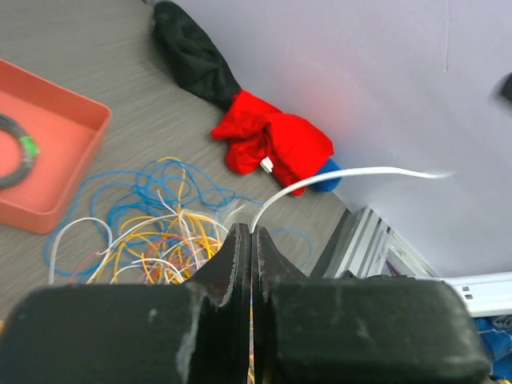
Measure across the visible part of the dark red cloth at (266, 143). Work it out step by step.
Actual span ≈ 20.7 cm
Edge pixels: (220, 122), (319, 169)
Span in the image = √((319 − 220)² + (169 − 122)²) = 110 px
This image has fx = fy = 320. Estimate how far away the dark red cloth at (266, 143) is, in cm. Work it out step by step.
Distance = focal length × actual span ÷ span in the image = 320 × 20.7 ÷ 110 = 60.2 cm
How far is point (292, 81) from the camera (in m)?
0.680
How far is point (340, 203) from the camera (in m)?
0.703
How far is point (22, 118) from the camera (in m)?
0.422
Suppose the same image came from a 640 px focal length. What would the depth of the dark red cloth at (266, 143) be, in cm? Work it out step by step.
Distance = focal length × actual span ÷ span in the image = 640 × 20.7 ÷ 110 = 120.4 cm
